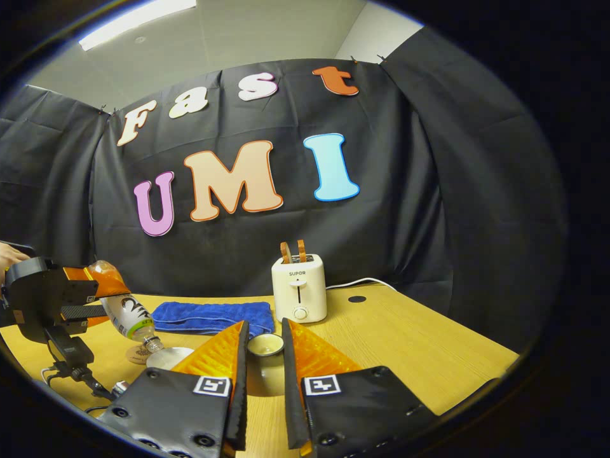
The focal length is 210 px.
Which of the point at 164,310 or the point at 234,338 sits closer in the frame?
the point at 234,338

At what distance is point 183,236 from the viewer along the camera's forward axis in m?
0.775

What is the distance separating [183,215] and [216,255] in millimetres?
257

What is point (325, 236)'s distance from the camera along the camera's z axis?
76.3 cm

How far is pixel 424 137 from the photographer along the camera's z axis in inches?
27.25

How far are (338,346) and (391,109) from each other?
102.3 centimetres

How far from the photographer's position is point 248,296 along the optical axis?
0.798 m

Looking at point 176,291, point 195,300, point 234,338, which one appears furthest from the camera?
point 176,291

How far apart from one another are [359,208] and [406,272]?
33.3 centimetres

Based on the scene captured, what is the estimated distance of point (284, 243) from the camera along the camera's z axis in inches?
23.36

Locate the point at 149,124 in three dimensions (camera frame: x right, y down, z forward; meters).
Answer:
(-0.920, -0.766, 0.827)

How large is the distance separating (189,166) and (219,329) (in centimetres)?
78.1

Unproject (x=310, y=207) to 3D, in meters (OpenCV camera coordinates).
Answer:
(0.023, -0.096, 0.789)

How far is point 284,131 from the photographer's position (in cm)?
82.7

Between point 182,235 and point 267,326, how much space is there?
0.610 metres

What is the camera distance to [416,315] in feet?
1.374

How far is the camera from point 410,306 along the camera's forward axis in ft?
1.573

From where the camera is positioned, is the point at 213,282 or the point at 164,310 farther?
the point at 213,282

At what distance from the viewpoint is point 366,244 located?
0.730m

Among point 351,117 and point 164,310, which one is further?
point 351,117

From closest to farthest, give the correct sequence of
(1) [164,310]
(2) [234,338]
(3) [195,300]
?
(2) [234,338]
(1) [164,310]
(3) [195,300]

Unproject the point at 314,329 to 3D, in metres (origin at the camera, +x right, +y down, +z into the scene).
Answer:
(0.034, 0.275, 0.444)

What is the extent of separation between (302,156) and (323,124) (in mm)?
222
